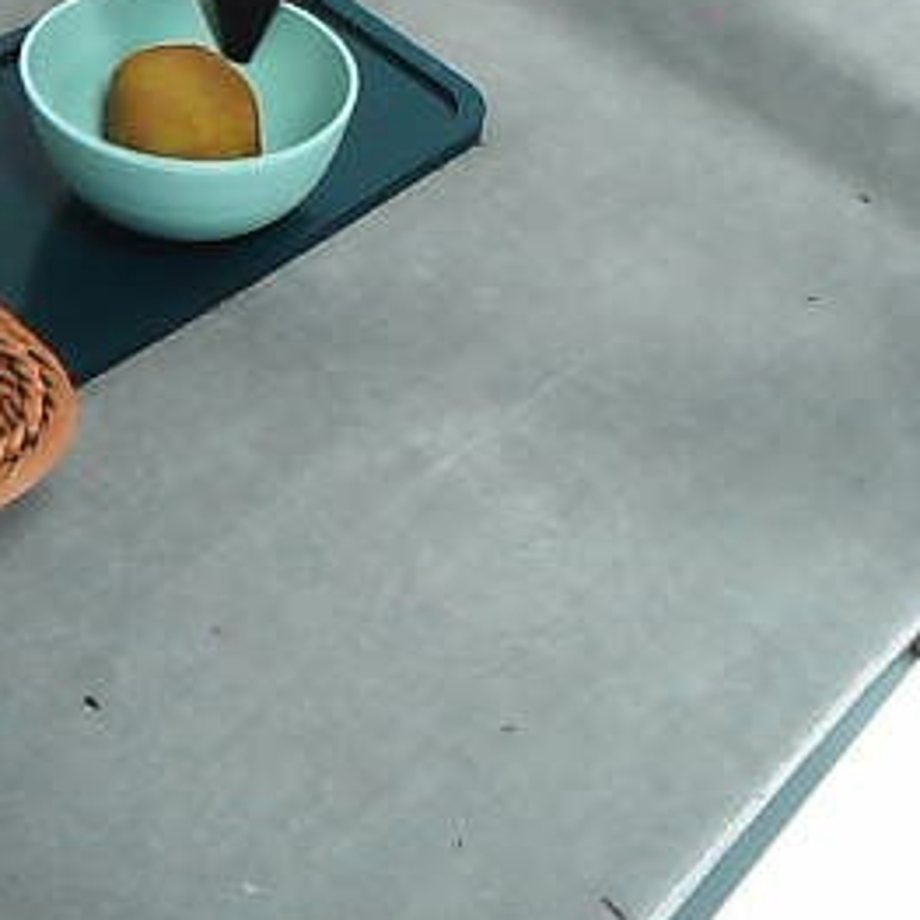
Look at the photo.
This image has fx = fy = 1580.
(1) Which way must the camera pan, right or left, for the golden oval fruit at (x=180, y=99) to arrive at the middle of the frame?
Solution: left
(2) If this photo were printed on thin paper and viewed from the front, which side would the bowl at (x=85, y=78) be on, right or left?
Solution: left
